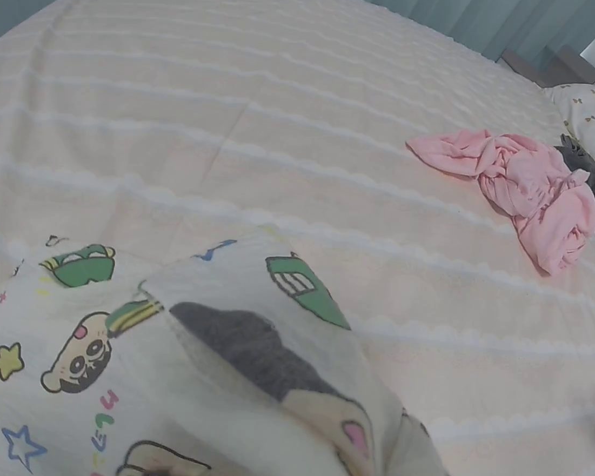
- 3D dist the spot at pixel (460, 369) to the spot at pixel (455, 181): 242 mm.
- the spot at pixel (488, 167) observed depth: 315 mm.
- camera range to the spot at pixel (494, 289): 240 mm.
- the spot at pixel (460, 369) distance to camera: 190 mm.
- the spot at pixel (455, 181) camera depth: 325 mm.
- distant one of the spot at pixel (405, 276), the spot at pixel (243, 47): The spot at pixel (243, 47).
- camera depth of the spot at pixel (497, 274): 253 mm.
